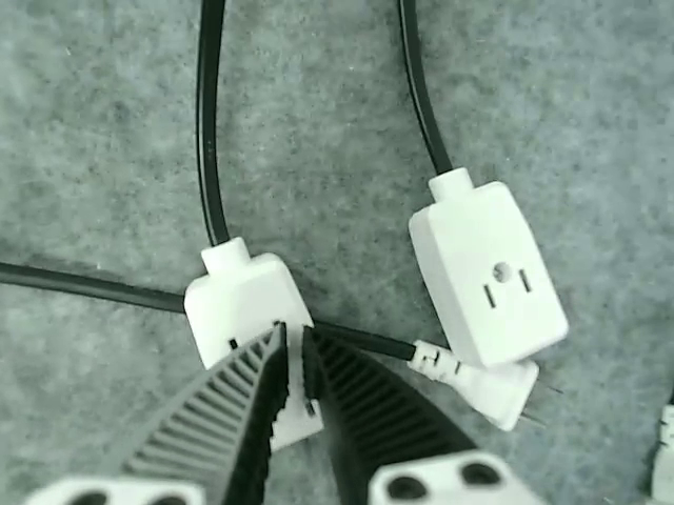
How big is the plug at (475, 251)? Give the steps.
Real size: about 5.7 cm
Endpoints: (445, 174), (519, 360)
Apparent size = sqrt((519 - 445)^2 + (360 - 174)^2) = 200 px
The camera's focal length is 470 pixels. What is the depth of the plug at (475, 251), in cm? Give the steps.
Depth = focal length * real size / apparent size = 470 * 5.7 / 200 = 13.4 cm
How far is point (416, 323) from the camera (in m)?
0.153
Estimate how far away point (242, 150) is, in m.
0.136
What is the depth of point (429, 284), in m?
0.144
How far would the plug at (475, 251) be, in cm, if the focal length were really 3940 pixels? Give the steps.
Depth = focal length * real size / apparent size = 3940 * 5.7 / 200 = 112.3 cm
